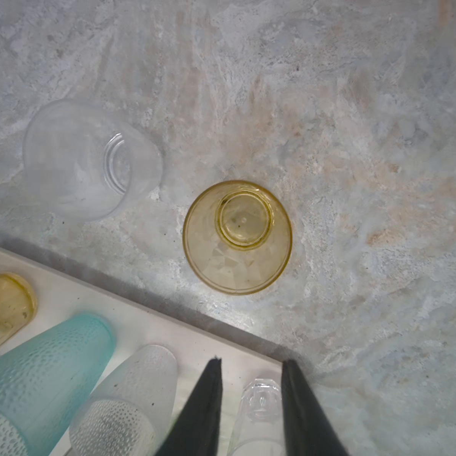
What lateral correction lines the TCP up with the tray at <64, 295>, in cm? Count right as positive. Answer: -20.4
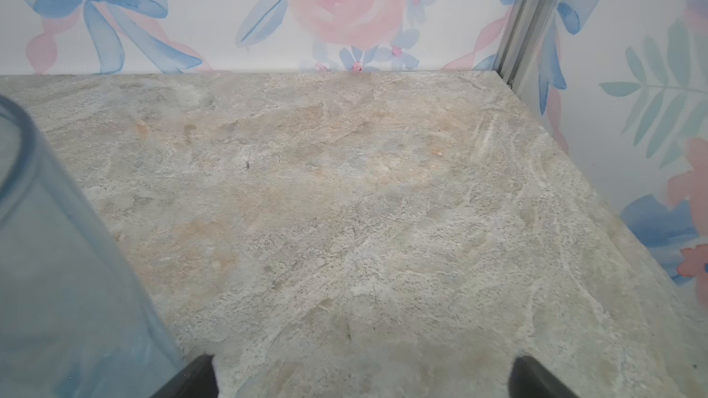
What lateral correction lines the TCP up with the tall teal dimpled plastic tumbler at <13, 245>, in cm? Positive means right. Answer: -7.4
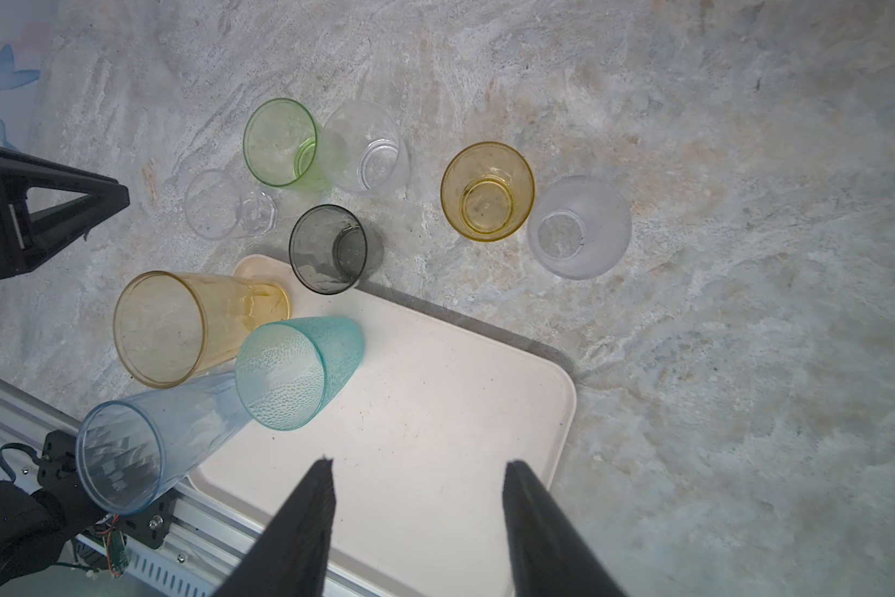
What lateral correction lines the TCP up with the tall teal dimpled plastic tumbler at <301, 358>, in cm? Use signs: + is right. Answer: -9.8
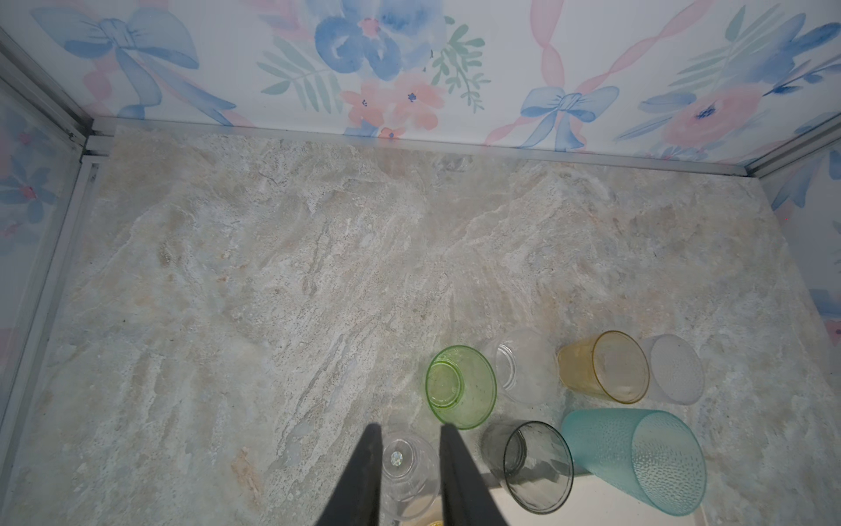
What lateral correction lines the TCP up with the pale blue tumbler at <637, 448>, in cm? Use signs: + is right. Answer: 20.5
